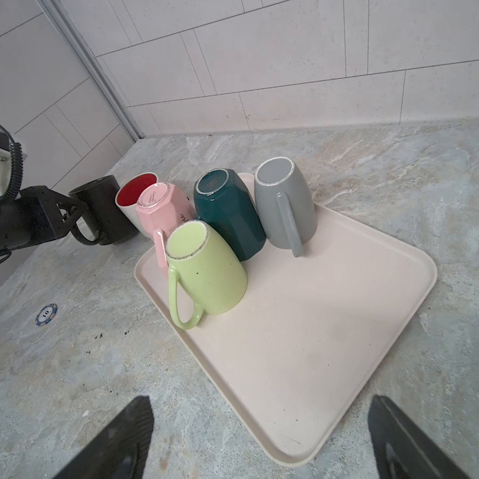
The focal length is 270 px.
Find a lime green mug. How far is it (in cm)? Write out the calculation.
Position in the image: (204, 263)
Edges: (176, 229), (217, 313)
Apparent span = √((217 − 176)² + (313 − 229)²) = 93 px
True span ≈ 11.6 cm
Distance from the camera = focal length × true span ÷ apparent span = 270 × 11.6 ÷ 93 = 33.7 cm
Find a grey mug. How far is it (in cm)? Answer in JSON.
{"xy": [281, 190], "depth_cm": 32.8}
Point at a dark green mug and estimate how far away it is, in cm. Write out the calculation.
Position in the image: (225, 210)
Edges: (201, 177), (258, 251)
Apparent span = √((258 − 201)² + (251 − 177)²) = 93 px
True span ≈ 12.7 cm
Distance from the camera = focal length × true span ÷ apparent span = 270 × 12.7 ÷ 93 = 36.9 cm
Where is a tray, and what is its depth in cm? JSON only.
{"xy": [289, 355], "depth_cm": 30.9}
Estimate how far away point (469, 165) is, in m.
0.387
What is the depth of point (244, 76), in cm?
57.1
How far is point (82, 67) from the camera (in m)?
0.701
